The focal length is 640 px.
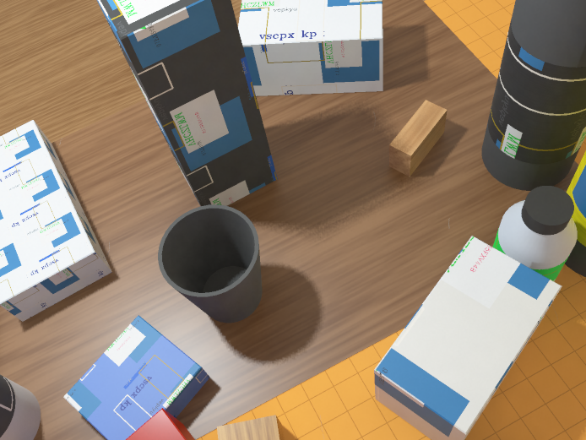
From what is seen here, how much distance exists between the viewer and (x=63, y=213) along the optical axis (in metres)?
0.54

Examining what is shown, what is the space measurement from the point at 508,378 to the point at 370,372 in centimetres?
10.1

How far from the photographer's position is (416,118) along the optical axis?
55.6cm

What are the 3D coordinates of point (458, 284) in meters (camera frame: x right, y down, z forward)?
(0.111, 0.043, 0.429)

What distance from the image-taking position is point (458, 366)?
402 mm

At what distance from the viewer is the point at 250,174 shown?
1.818ft

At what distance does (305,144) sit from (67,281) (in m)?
0.24

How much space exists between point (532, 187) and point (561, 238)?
125 mm

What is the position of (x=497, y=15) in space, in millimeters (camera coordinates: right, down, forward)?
(206, -206, 647)

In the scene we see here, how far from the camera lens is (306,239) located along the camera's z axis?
21.54 inches

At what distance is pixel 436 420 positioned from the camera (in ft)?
1.32

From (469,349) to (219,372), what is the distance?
19.7 centimetres

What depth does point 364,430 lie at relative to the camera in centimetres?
46.4

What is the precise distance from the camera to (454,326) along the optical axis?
0.41 metres

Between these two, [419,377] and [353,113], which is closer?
[419,377]

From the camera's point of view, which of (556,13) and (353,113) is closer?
(556,13)

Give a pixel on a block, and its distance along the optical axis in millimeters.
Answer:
(417, 138), 546 millimeters

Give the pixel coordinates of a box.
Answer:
(192, 77)
